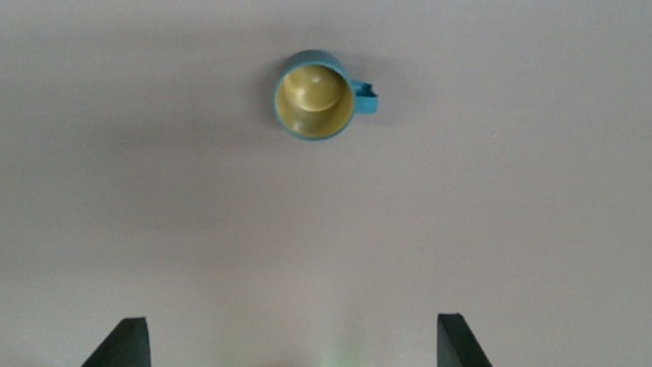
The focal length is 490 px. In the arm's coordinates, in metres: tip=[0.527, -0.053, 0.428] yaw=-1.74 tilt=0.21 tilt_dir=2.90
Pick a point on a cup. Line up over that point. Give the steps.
Cup: pixel (318, 99)
Where the gripper would land: (317, 81)
Error right in the picture: about 0.001 m
Error up in the picture: about -0.021 m
Picture right, in the arm's axes = (cos(yaw), sin(yaw)) = (cos(-1.74), sin(-1.74)) = (-0.168, -0.986)
Picture up, in the arm's axes = (-sin(yaw), cos(yaw)) = (0.986, -0.168)
Move = error right * picture right + error up * picture up = 0.001 * (-0.168, -0.986) + (-0.021) * (0.986, -0.168) = (-0.021, 0.003) m
New position = tip + move = (0.527, -0.053) + (-0.021, 0.003) = (0.506, -0.050) m
Distance to move = sqrt((-0.021)^2 + 0.003^2) = 0.021 m
Already lined up (within 0.02 m)? 0.021 >= 0.02, so no
